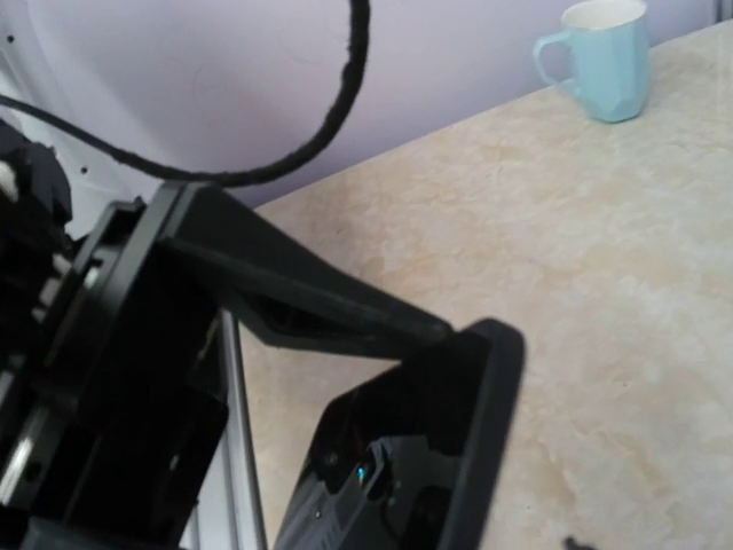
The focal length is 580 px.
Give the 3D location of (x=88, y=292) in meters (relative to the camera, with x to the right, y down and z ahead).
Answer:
(-0.070, 0.004, 0.143)

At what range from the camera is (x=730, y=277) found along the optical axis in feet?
1.263

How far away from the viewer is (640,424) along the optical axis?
1.093 ft

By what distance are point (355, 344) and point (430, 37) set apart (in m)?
0.566

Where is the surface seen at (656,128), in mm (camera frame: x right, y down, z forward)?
(295, -146, 537)

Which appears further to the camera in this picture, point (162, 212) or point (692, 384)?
point (692, 384)

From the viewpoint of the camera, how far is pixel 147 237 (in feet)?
0.475

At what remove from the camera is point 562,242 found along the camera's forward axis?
1.537 ft

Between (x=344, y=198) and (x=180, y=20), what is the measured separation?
0.256 m

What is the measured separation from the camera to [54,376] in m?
0.132

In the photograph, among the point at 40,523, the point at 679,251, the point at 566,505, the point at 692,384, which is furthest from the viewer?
the point at 679,251

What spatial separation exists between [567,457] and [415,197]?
31.8 cm

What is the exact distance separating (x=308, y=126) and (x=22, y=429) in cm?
58.1

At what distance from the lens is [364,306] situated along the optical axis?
140mm

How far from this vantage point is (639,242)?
43.9 centimetres

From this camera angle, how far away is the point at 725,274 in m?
0.388

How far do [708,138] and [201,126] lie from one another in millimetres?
534

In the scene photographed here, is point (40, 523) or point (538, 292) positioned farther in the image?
point (538, 292)

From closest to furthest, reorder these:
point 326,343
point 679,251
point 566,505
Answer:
point 326,343 → point 566,505 → point 679,251

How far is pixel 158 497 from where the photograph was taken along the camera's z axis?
0.526ft

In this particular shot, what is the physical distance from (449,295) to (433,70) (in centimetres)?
32.6

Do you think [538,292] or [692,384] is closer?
[692,384]

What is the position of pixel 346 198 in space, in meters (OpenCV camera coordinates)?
(-0.015, -0.082, 0.620)
